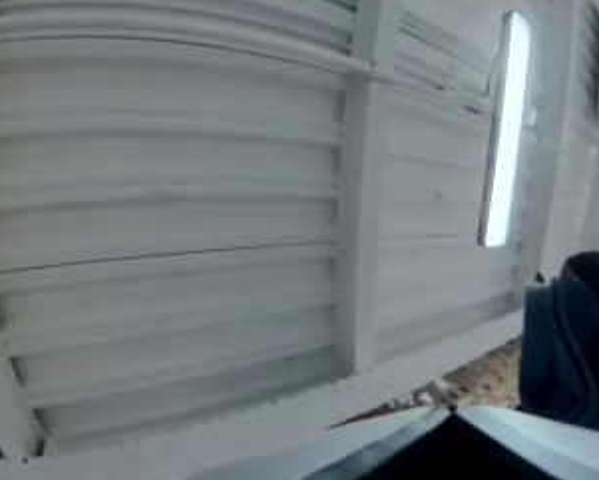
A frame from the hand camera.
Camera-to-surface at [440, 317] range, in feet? ~5.2 ft
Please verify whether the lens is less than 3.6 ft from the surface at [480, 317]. No
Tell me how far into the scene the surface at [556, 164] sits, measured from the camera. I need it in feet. ~5.0 ft
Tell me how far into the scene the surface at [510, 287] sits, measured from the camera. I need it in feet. ~6.0 ft
